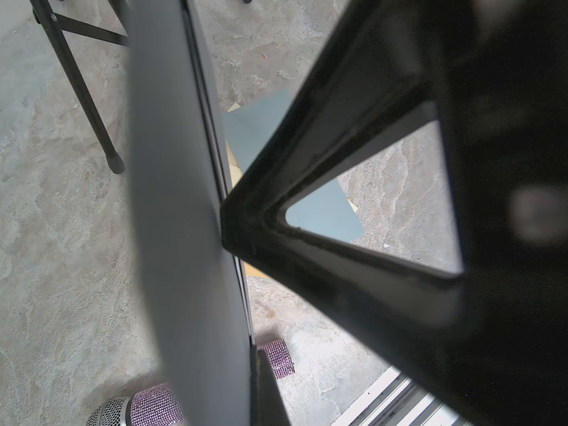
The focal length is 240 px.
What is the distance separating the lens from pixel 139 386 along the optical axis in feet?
0.846

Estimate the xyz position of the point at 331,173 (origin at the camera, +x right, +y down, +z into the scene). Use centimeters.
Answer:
(1.2, -1.0, 6.8)

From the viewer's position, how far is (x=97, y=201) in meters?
0.288

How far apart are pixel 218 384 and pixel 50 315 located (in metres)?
0.345

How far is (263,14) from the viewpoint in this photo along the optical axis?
1.183 ft

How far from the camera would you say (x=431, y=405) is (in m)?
0.292

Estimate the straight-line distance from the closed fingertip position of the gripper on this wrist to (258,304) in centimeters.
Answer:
20.7

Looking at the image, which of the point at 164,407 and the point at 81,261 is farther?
the point at 81,261

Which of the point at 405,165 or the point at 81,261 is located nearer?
the point at 81,261

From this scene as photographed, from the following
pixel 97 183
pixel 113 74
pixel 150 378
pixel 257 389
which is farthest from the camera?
pixel 113 74

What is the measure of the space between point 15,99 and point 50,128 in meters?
0.070

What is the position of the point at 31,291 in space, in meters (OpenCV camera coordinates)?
(-0.323, 0.094, 0.259)

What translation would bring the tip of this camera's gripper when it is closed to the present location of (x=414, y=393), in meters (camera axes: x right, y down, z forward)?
(0.165, 0.145, 0.204)

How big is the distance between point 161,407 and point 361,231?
0.299 meters

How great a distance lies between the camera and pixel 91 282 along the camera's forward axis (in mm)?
271

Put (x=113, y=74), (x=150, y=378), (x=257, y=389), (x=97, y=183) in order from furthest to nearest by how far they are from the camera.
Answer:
(x=113, y=74), (x=97, y=183), (x=150, y=378), (x=257, y=389)

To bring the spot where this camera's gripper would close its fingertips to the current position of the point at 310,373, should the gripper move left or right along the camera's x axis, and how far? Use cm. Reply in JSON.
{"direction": "right", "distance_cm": 4.3}

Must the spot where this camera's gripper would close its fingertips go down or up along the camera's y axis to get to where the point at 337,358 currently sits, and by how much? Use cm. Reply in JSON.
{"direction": "down", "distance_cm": 11.1}

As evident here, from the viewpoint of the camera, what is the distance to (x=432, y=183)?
0.345 metres

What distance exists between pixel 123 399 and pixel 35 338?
0.137 meters

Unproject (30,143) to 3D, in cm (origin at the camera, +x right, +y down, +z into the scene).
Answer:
(-35.2, -9.2, 29.0)

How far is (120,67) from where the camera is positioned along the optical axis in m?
0.323

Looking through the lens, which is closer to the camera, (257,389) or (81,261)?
(257,389)

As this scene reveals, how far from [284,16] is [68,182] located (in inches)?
14.79

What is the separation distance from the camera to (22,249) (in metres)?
0.267

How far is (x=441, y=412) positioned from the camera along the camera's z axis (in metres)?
0.291

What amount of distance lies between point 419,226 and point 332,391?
0.220 metres
